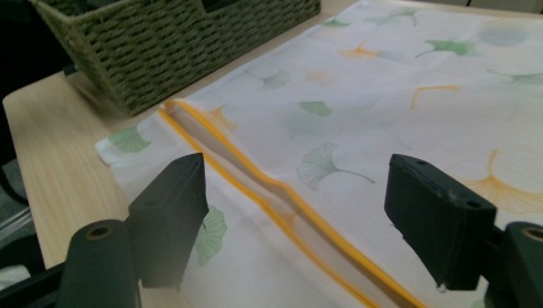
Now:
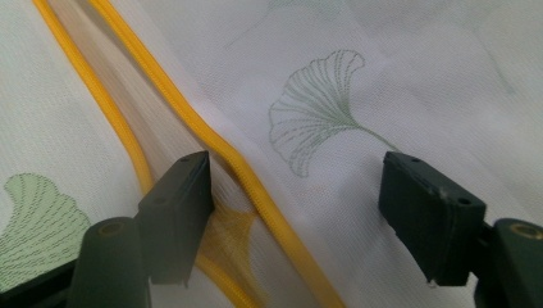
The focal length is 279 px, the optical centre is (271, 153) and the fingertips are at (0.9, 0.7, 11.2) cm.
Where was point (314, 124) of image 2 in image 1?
[318, 171]
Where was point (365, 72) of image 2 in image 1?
[338, 150]
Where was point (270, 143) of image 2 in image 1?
[298, 178]
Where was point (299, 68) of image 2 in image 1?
[307, 153]
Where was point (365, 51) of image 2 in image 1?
[336, 142]
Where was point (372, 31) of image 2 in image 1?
[337, 135]
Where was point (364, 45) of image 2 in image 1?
[335, 140]
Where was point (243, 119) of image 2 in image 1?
[284, 173]
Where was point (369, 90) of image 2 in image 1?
[340, 157]
